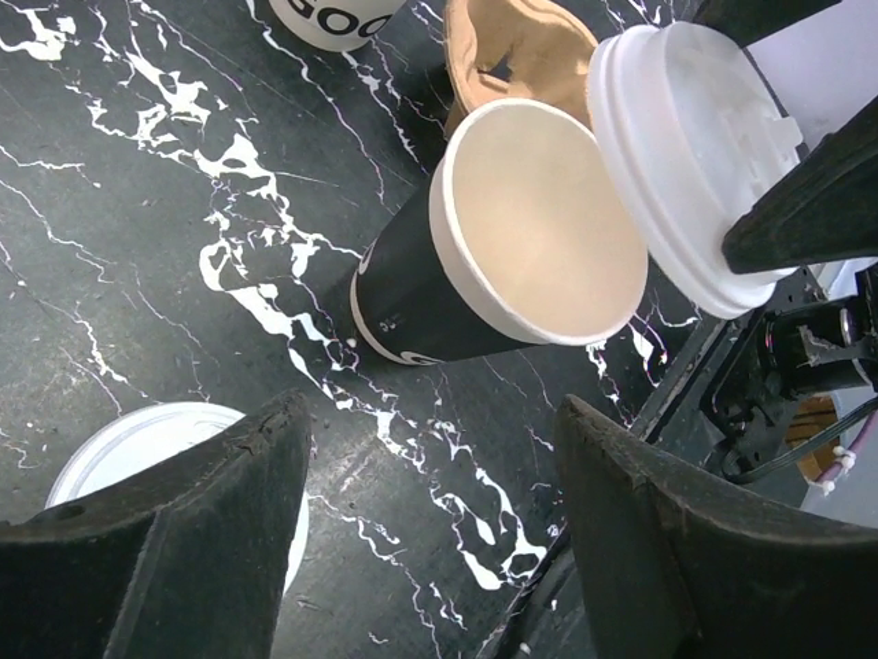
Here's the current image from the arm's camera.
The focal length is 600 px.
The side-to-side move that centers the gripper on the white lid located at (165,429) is 9 centimeters to the left.
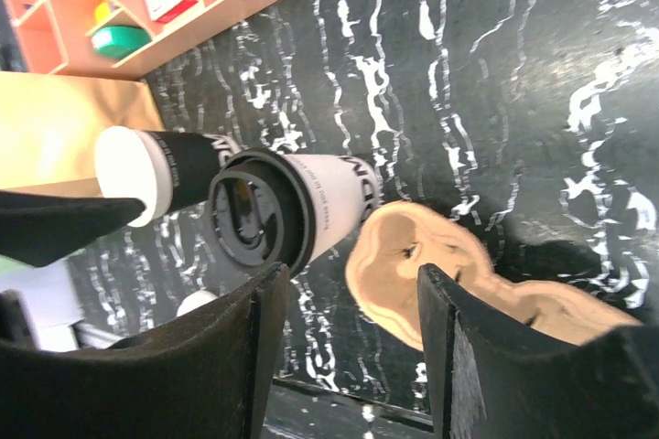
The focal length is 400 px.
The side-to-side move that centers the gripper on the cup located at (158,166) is 17 centimeters to the left.
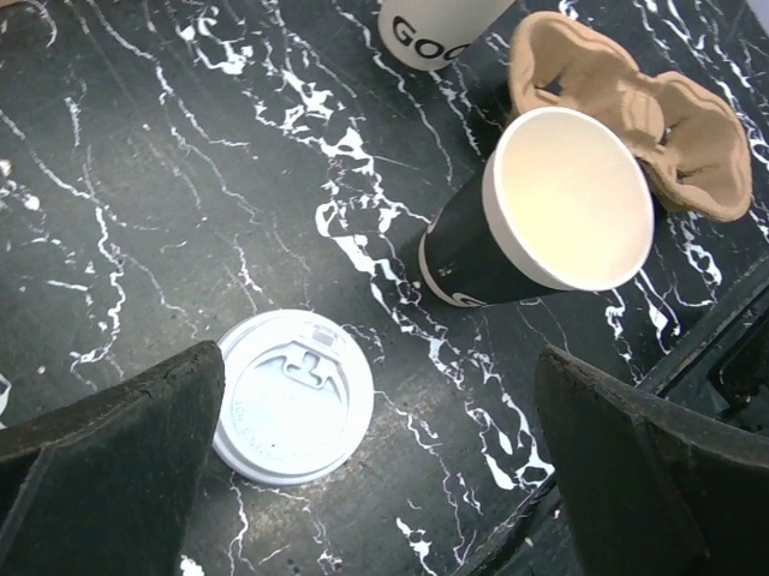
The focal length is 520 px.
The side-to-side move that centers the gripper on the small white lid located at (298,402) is 4 centimeters to the left.
